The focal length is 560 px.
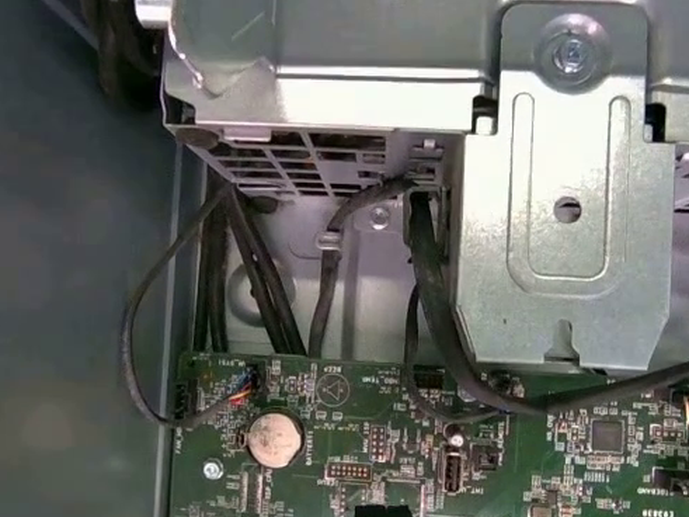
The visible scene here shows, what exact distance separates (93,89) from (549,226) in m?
0.124

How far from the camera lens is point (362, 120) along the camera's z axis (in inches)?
5.30

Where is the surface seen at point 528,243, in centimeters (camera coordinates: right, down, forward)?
(4.2, -0.3, 12.7)

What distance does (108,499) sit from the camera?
167 millimetres

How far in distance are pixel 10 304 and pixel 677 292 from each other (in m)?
0.225

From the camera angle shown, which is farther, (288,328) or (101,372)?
(288,328)

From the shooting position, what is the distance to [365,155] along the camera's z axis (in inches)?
6.31

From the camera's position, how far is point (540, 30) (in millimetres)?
131

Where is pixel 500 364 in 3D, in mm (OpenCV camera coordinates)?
(36, 25, 128)

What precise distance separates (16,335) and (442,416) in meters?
0.141

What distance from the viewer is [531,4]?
13.2 centimetres

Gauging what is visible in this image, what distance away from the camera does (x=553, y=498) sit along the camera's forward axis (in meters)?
0.197

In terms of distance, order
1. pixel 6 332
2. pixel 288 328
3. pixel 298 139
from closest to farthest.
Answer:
pixel 6 332 < pixel 298 139 < pixel 288 328

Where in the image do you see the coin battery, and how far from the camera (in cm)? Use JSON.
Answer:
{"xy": [274, 439], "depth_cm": 20.2}

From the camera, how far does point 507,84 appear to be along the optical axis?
0.131 meters

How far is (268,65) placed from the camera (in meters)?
0.132

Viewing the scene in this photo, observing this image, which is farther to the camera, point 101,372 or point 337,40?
point 101,372

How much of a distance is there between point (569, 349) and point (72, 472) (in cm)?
13.3
